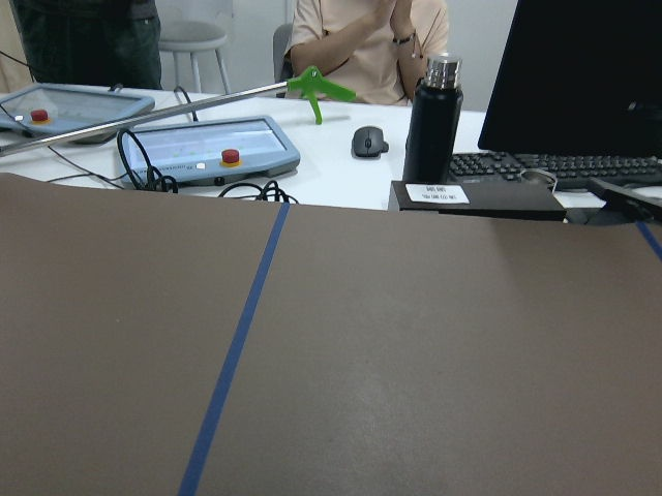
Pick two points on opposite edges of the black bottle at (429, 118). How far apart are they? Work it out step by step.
Actual size ≈ 6.6 cm
Edge pixels: (411, 115), (457, 123)
Size in pixels = sqrt((457 - 411)^2 + (123 - 115)^2) = 47 px
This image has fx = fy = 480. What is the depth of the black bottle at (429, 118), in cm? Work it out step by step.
Depth = focal length * actual size / size in pixels = 480 * 6.6 / 47 = 67.4 cm
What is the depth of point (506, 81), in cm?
57.3
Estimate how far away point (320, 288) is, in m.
0.433
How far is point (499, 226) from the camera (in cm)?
53.2
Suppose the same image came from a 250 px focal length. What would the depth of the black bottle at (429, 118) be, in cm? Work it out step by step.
Depth = focal length * actual size / size in pixels = 250 * 6.6 / 47 = 35.1 cm
